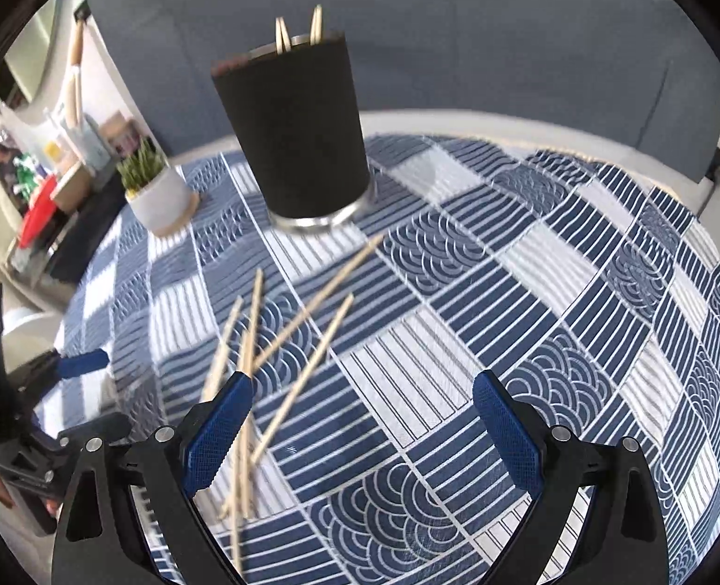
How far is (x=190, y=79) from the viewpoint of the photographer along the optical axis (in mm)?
317

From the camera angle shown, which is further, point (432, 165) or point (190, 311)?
point (432, 165)

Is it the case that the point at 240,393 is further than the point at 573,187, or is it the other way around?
the point at 573,187

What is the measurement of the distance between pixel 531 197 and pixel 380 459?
27.1 cm

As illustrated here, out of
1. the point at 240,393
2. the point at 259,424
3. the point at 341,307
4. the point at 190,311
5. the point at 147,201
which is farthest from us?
the point at 147,201

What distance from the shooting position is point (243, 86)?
14.3 centimetres

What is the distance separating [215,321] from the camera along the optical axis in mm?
222

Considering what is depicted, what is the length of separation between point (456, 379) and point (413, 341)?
0.039 meters

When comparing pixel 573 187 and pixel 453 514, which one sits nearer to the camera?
pixel 453 514

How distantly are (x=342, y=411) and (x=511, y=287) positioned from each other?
0.153m

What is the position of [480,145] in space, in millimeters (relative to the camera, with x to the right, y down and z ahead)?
(150, -184, 302)

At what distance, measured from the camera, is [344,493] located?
14.3 cm

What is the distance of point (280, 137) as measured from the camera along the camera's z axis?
0.589ft

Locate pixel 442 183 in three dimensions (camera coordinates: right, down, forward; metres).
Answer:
(0.085, -0.111, 0.270)

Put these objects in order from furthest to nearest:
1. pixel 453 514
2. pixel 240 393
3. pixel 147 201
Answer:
pixel 147 201 > pixel 453 514 > pixel 240 393

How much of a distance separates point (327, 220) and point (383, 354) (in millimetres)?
130

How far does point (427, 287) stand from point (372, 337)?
0.056 meters

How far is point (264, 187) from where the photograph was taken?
235 millimetres

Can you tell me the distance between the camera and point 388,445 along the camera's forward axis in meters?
0.156

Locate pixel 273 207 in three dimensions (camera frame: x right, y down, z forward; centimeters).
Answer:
(-8.1, -8.0, 25.5)

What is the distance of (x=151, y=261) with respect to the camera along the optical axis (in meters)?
0.283

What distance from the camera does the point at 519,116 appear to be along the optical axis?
0.323 metres

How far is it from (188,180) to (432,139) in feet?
1.193
